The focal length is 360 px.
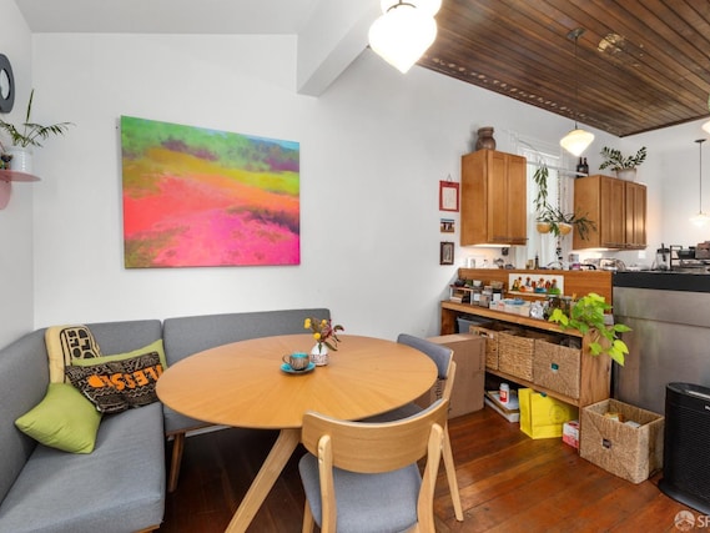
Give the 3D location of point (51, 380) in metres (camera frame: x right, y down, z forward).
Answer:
(-1.64, 0.62, 1.98)

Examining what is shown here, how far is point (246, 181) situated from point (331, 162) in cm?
76

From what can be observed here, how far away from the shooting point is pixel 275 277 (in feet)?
9.38

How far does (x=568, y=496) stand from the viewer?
1.95 m

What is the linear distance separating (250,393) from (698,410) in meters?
2.25

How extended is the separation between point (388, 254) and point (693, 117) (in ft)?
15.8

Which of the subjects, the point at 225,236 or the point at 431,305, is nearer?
the point at 225,236

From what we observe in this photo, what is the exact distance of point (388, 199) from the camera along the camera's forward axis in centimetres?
338

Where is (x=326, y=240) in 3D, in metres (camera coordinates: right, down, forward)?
(-0.24, -0.22, 3.07)

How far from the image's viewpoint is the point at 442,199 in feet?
12.1

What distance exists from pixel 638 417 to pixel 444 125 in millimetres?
2928

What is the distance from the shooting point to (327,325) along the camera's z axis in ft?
6.11

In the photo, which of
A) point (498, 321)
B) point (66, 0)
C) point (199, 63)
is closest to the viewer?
point (66, 0)

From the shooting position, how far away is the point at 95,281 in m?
2.32

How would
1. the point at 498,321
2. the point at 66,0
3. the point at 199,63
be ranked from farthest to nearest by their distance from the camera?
1. the point at 498,321
2. the point at 199,63
3. the point at 66,0

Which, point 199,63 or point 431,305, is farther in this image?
point 431,305

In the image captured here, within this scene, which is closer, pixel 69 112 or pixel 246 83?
pixel 69 112

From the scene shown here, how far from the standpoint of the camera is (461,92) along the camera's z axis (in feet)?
12.4

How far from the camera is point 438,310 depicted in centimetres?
370

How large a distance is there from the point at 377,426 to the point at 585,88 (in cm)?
449

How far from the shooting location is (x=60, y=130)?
2.19 metres

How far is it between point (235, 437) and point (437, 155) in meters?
3.08

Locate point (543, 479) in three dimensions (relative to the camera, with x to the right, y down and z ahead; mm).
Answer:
(1106, 1251, 2103)
